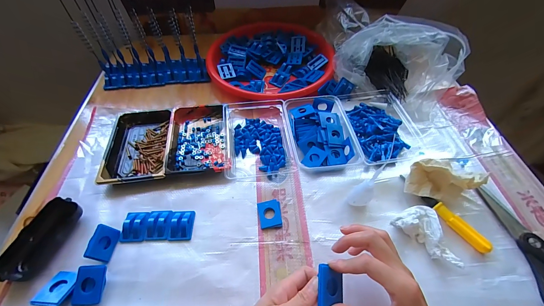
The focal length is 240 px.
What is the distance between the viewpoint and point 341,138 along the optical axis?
1.441 ft

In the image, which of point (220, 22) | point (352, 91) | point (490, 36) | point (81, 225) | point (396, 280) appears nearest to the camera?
point (396, 280)

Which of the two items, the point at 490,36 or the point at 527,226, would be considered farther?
the point at 490,36

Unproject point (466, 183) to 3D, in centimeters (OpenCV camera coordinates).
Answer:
(29.2, 4.5, 35.9)

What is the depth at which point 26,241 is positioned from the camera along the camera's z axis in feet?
1.105

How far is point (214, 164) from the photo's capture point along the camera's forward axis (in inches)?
16.85

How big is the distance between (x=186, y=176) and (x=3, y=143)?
3.211ft

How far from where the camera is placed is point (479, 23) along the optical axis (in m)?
1.012

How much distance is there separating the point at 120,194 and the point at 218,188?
0.161 meters

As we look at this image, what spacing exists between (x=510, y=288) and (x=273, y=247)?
310 mm

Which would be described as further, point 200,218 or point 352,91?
point 352,91

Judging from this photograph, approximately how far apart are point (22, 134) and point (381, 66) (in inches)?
50.90

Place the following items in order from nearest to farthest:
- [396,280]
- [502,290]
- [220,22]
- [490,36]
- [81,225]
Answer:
[396,280]
[502,290]
[81,225]
[220,22]
[490,36]

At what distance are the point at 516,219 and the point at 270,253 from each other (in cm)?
37.7

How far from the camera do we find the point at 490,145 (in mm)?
440

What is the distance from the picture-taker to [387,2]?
66.0 cm

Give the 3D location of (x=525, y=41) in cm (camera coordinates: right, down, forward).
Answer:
(100.7, -44.5, 95.0)

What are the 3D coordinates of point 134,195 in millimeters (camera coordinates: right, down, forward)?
(-225, 69, 393)

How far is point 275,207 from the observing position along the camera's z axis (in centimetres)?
37.3

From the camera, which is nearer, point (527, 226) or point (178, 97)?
point (527, 226)

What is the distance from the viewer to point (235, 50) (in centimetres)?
59.3

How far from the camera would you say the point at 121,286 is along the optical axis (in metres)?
0.315

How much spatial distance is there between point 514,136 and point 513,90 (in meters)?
0.249
